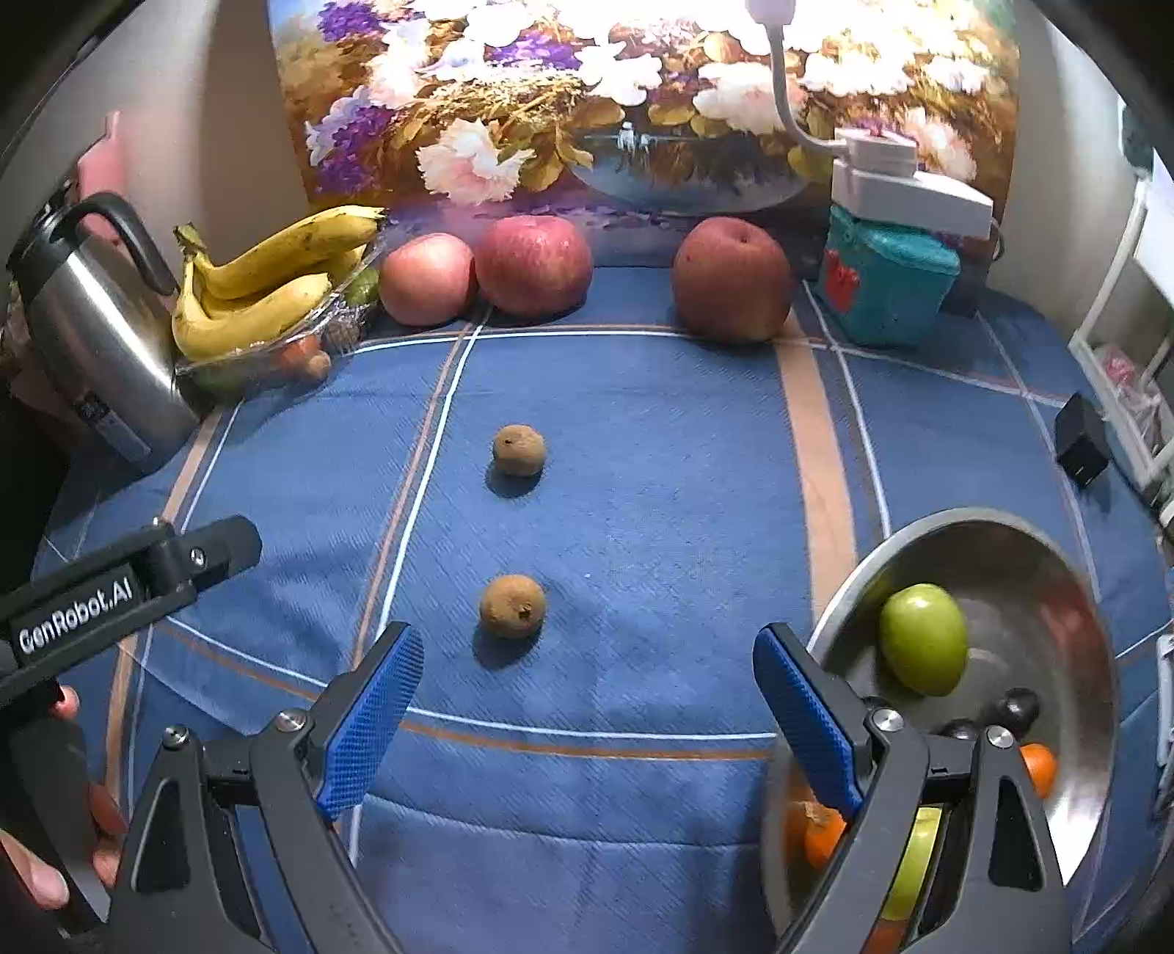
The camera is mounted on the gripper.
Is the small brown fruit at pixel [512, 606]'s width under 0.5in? Nope.
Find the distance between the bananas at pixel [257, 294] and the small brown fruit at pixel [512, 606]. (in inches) 12.8in.
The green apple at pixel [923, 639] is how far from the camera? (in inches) 5.3in.
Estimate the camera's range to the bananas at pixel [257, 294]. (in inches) 10.2in.
